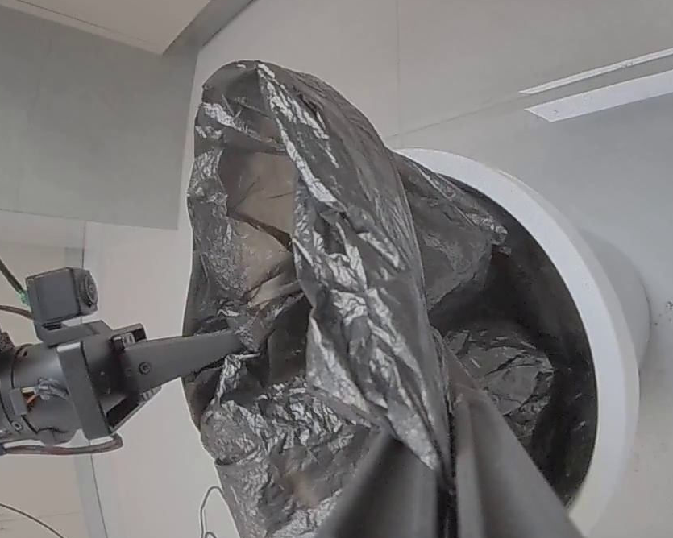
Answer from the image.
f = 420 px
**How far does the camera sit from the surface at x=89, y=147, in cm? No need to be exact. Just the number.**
95

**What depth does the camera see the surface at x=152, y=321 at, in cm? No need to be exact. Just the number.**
128

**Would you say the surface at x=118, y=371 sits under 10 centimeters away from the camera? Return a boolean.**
False

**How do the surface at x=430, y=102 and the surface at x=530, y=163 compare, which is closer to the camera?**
surface at x=530, y=163

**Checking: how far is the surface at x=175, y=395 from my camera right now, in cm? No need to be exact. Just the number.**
114

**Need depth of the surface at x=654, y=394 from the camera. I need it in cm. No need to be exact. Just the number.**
30

